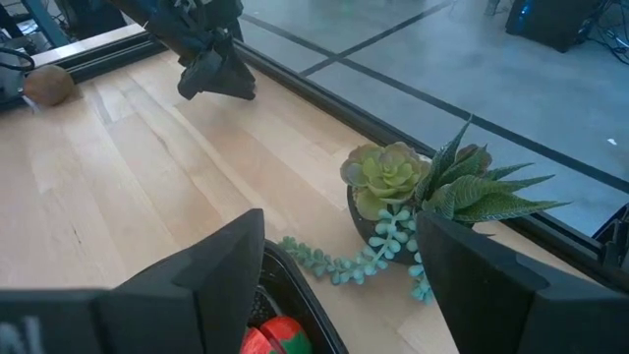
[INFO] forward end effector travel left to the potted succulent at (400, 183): 5 inches
